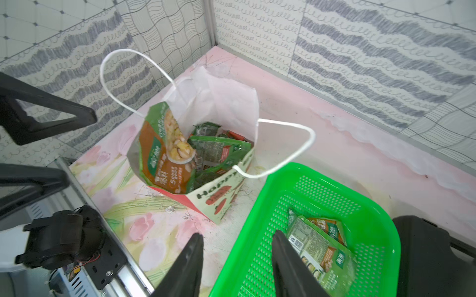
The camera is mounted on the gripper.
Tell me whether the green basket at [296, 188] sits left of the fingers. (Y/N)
N.
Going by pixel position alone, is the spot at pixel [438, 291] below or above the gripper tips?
Below.
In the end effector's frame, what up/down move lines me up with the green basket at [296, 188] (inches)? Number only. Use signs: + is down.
7.9
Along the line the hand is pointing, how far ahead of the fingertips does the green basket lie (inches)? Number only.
11.1
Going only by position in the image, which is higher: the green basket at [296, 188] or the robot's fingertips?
The green basket at [296, 188].
